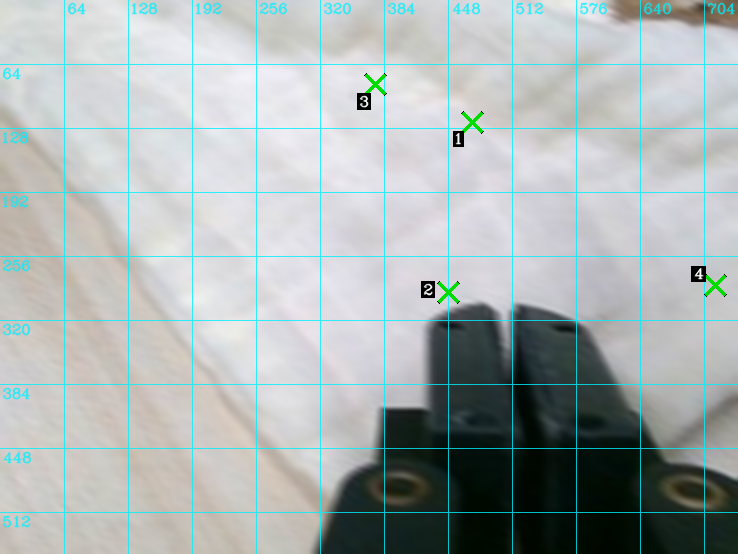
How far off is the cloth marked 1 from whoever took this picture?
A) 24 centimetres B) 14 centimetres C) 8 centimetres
B) 14 centimetres

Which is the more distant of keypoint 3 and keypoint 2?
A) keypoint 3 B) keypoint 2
A) keypoint 3

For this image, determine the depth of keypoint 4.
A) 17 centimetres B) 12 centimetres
B) 12 centimetres

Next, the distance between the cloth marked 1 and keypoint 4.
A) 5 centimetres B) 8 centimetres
A) 5 centimetres

